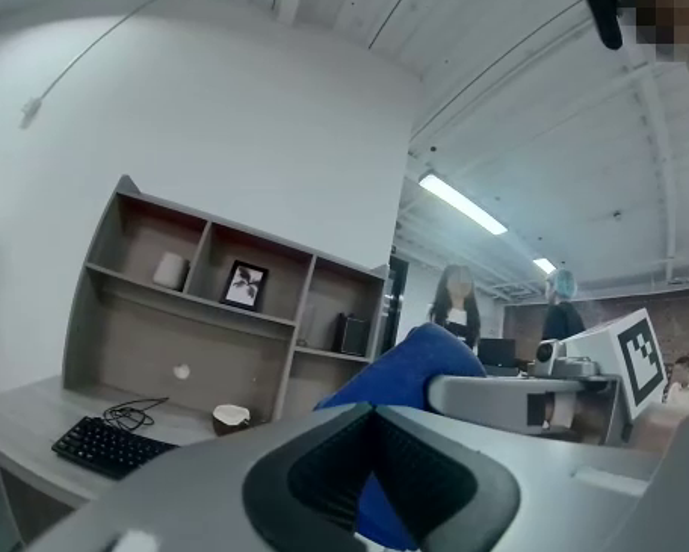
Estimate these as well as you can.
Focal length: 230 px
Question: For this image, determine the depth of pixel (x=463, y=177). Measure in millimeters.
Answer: approximately 2195 millimetres

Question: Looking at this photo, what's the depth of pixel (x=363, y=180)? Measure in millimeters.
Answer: approximately 992 millimetres

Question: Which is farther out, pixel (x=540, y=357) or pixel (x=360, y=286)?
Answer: pixel (x=360, y=286)

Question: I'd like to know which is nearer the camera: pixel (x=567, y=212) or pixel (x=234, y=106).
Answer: pixel (x=234, y=106)

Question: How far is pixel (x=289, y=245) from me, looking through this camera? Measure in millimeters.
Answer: approximately 662 millimetres

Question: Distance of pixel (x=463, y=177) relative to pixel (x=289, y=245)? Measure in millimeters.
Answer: approximately 2326 millimetres

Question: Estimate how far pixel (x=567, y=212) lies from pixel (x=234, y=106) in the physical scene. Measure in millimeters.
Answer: approximately 3341 millimetres

